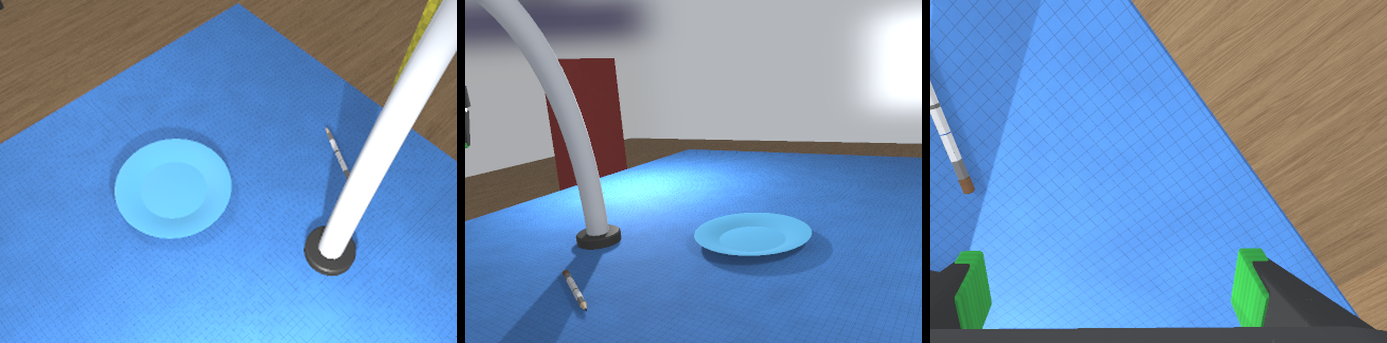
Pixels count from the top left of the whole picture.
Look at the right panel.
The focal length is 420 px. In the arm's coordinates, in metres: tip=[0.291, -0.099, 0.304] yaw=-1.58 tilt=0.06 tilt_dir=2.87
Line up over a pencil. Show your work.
Pencil: pixel (934, 108)
Where the gripper would land: (1112, 84)
Error right in the picture ~ -0.143 m
Error up in the picture ~ -0.015 m
Picture right, in the arm's axes = (cos(yaw), sin(yaw)) = (cos(-1.58), sin(-1.58)) = (-0.009, -1.000)
Picture up, in the arm's axes = (-sin(yaw), cos(yaw)) = (1.000, -0.009)
Move = error right * picture right + error up * picture up = -0.143 * (-0.009, -1.000) + (-0.015) * (1.000, -0.009) = (-0.014, 0.143) m
Target = tip + move = (0.291, -0.099) + (-0.014, 0.143) = (0.277, 0.044) m
Length of the move = sqrt((-0.014)**2 + 0.143**2) = 0.144 m
Lined up already (within 0.02 m)? 0.144 >= 0.02, so no
